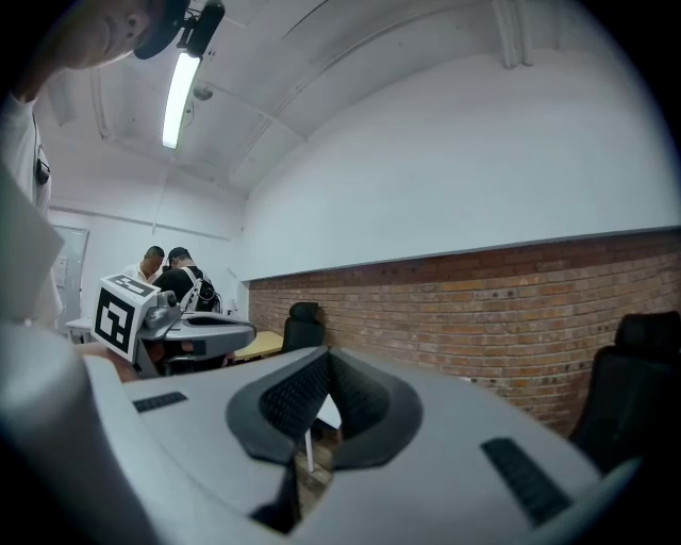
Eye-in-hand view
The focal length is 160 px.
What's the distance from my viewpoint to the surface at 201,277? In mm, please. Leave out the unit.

1070

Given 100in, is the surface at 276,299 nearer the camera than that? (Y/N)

Y

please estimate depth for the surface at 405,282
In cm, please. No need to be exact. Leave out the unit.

95

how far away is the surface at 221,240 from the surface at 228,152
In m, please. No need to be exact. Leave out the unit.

1.32

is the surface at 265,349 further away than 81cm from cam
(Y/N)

Y

